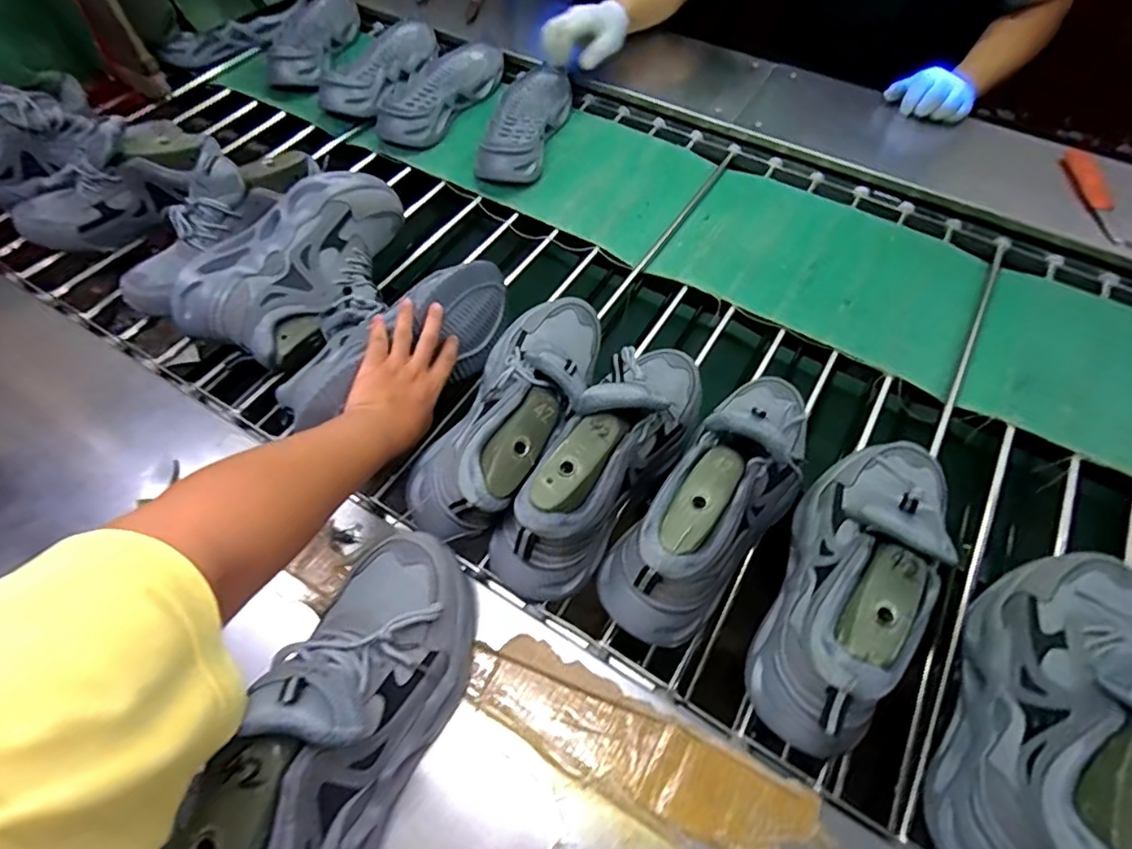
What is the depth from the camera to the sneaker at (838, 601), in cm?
48.2
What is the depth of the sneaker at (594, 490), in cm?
53.5
